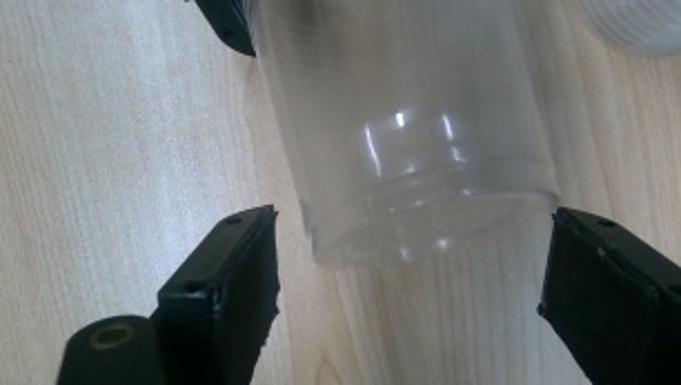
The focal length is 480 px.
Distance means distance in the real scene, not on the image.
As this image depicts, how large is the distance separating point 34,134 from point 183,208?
5.8 centimetres

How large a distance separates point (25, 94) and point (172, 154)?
0.179ft

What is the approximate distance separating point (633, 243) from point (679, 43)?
12.7 cm

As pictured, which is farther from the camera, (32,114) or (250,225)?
(32,114)

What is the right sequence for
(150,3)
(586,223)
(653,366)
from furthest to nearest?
(150,3)
(586,223)
(653,366)

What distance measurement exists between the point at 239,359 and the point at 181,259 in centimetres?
11.1

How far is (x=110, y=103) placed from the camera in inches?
7.06

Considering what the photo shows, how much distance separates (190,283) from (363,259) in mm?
116

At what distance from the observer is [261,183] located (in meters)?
0.182

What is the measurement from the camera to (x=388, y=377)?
0.611 feet

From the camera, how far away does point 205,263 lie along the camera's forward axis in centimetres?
7.8

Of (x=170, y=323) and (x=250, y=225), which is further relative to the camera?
(x=250, y=225)

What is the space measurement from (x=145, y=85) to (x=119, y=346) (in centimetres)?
13.4

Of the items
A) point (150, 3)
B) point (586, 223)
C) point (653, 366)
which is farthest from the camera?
point (150, 3)

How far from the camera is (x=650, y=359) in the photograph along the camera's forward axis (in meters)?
0.068

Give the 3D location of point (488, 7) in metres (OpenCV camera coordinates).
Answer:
(0.038, -0.047, 0.124)

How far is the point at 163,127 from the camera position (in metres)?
0.180

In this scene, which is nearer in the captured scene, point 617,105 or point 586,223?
point 586,223

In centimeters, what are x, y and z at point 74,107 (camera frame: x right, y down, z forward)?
(-9.5, -3.0, 17.9)

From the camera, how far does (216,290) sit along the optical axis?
7.1cm

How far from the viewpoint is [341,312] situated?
18.5 centimetres

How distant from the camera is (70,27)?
178 millimetres

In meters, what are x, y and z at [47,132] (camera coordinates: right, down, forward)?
(-0.105, -0.021, 0.179)
